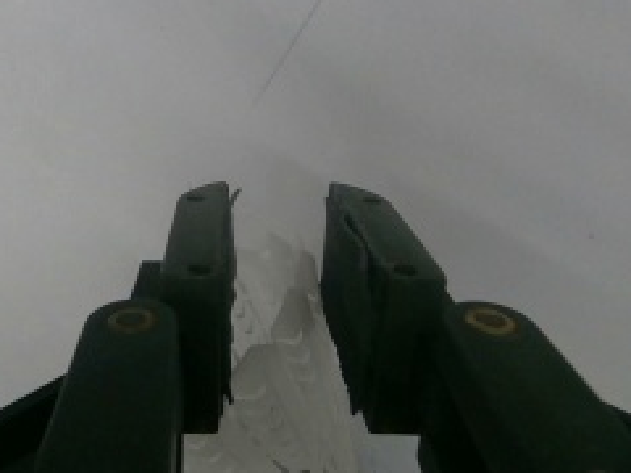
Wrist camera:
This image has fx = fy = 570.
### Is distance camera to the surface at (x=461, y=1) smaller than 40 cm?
yes

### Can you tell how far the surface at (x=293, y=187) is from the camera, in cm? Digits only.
14.9

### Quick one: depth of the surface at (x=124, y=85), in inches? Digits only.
5.9

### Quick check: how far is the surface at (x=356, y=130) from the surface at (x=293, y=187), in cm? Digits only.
2.2

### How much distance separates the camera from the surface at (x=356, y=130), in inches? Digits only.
5.9

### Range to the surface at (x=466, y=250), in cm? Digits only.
15.0

